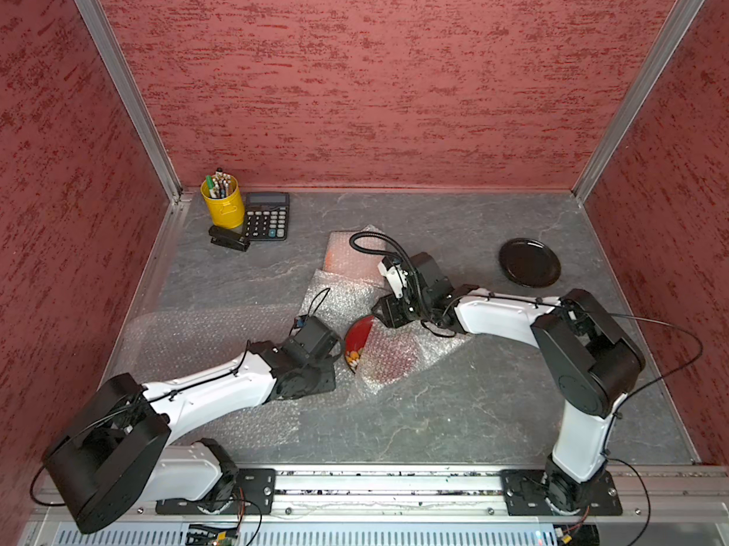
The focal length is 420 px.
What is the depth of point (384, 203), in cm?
121.4
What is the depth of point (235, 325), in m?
0.958
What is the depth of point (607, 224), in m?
1.166
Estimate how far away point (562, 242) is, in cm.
112.8
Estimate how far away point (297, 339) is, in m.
0.694
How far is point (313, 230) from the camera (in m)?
1.145
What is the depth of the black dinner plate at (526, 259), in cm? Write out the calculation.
Endpoints: (499, 259), (554, 259)
Real size: about 14.0 cm
Size in pixels = 554 - 499 = 55 px
Distance = focal length * real size / size in pixels = 420 * 14.0 / 55 = 106.9 cm
